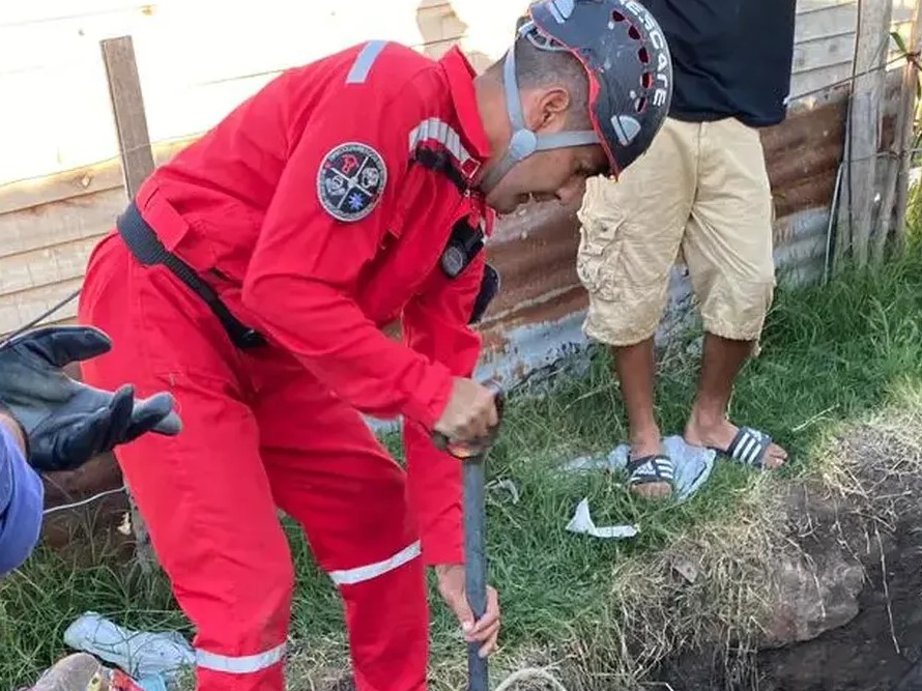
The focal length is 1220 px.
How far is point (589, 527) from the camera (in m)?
3.65
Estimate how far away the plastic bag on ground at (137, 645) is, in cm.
315.8
